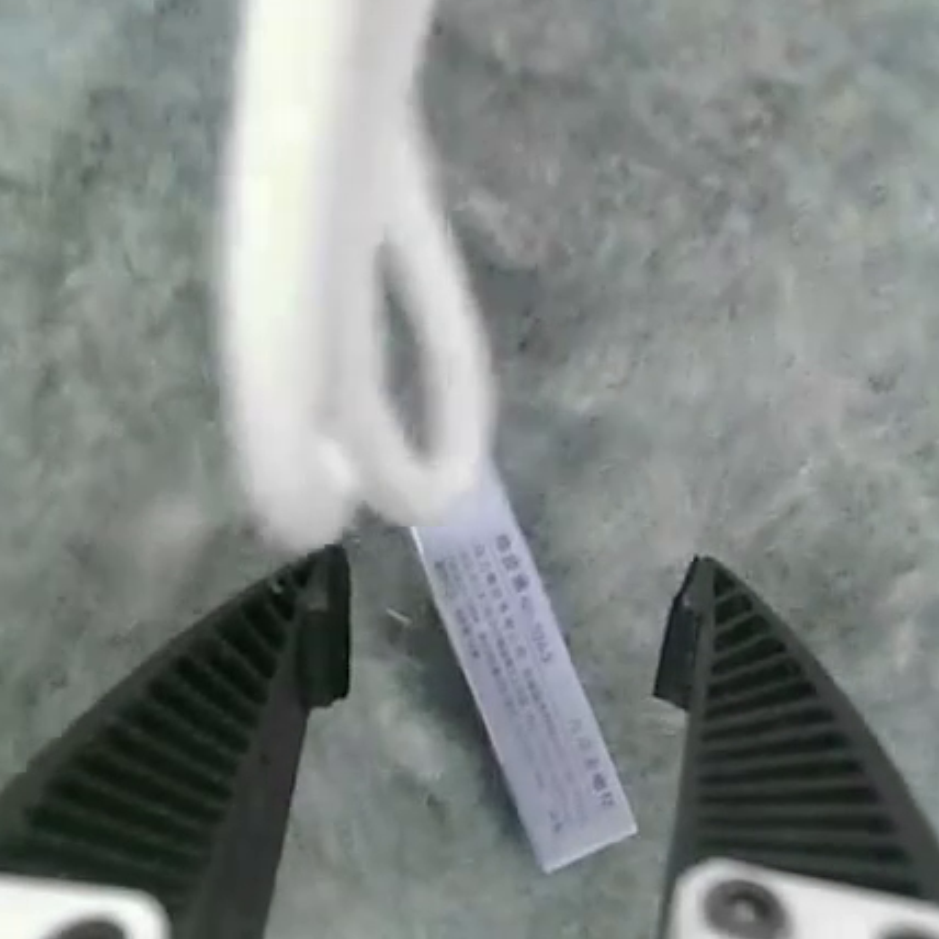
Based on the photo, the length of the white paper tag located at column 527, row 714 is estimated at 58 mm.
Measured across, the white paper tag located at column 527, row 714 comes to 16 mm.
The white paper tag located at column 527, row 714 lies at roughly 149 mm from the camera.
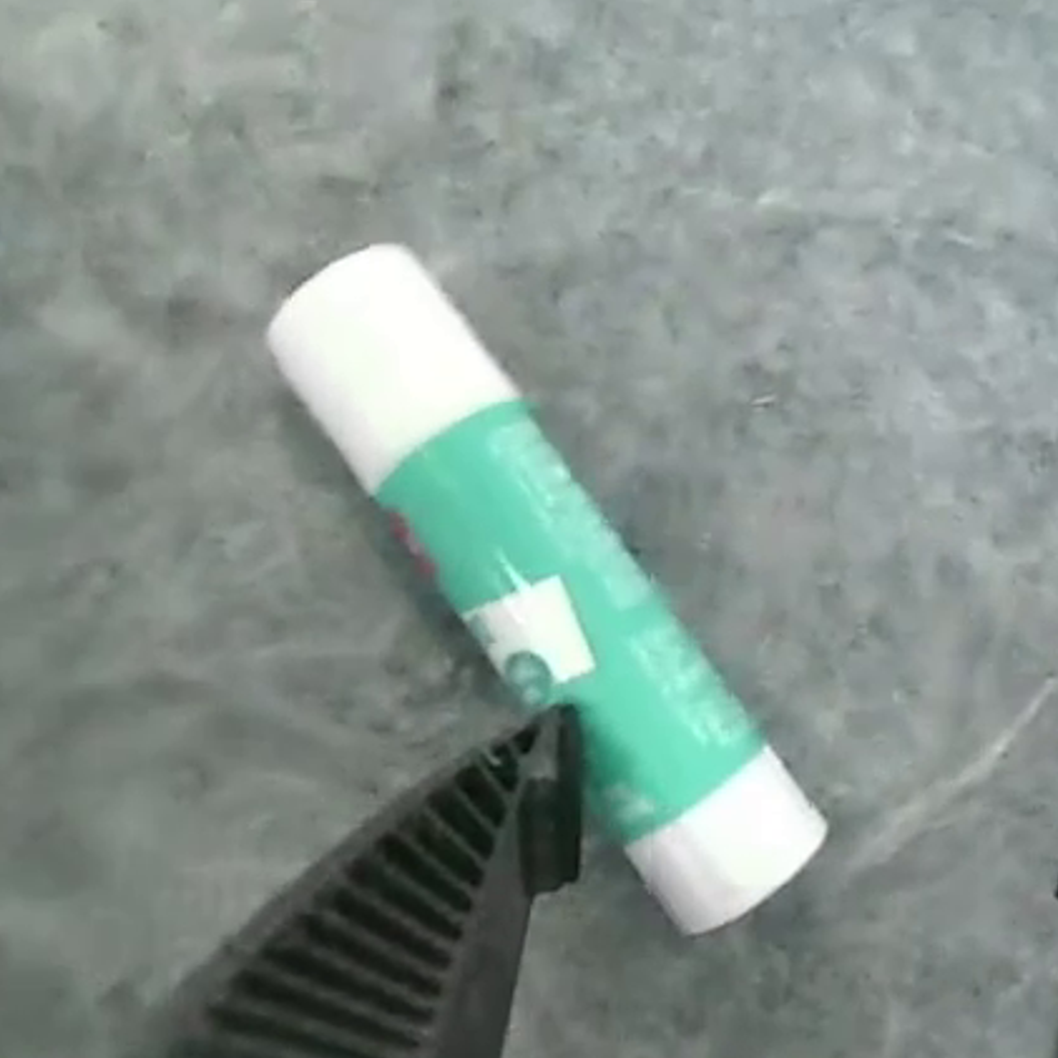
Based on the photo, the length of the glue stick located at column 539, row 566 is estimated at 85 mm.
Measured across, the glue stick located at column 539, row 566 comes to 20 mm.
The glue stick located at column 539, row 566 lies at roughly 123 mm from the camera.
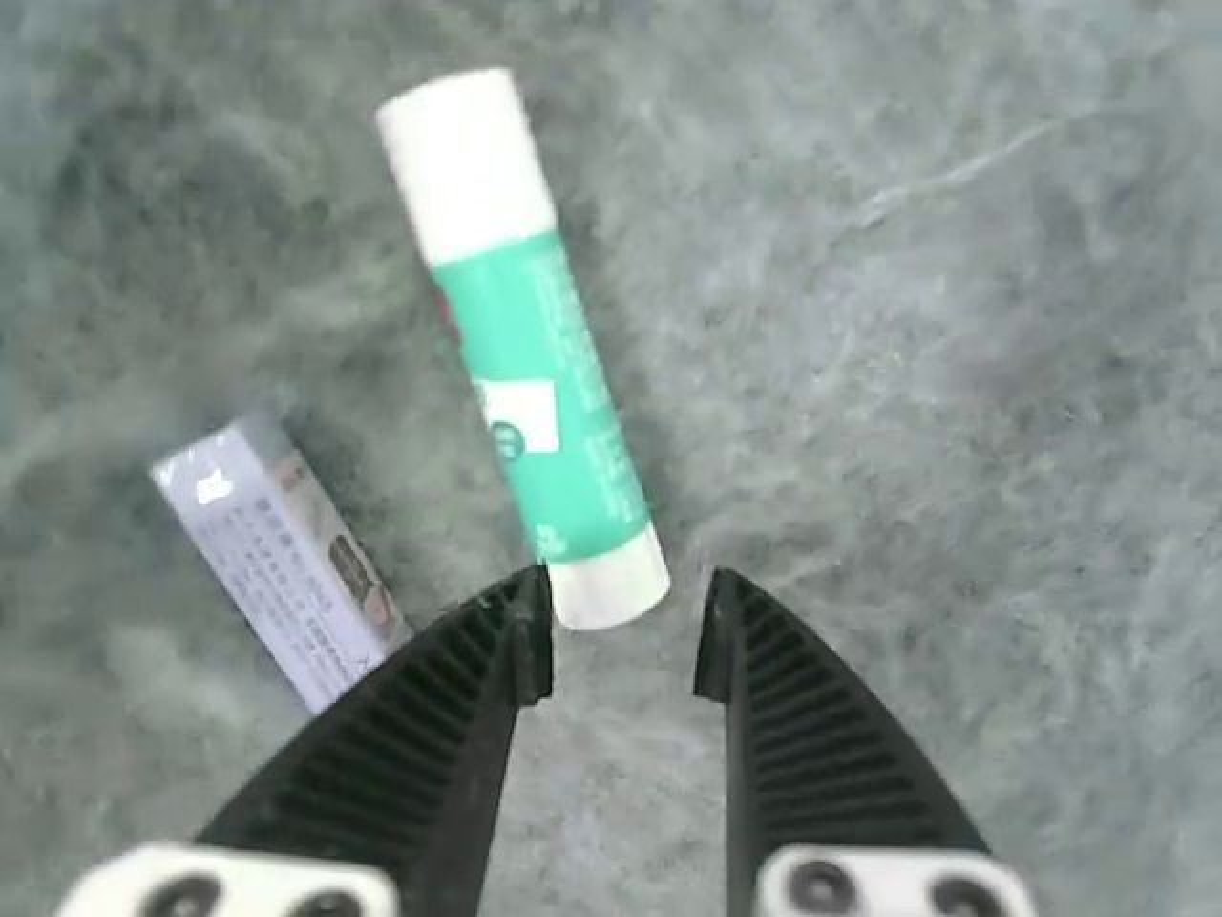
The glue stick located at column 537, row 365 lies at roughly 127 mm from the camera.
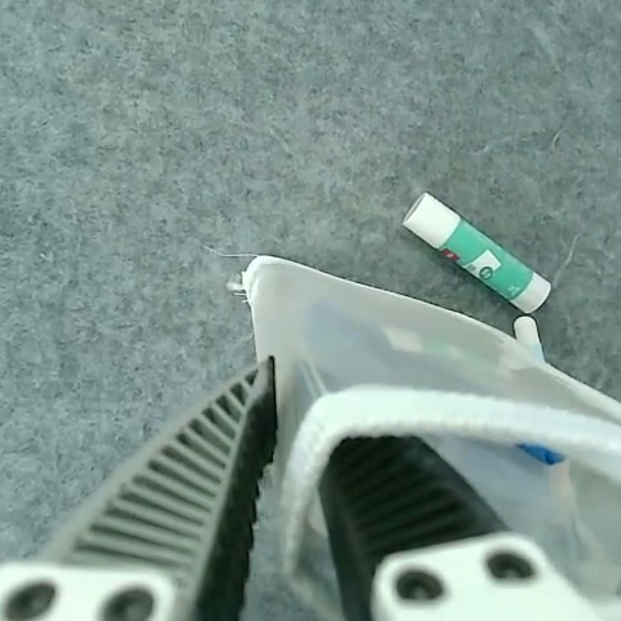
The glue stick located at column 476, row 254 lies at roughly 272 mm from the camera.
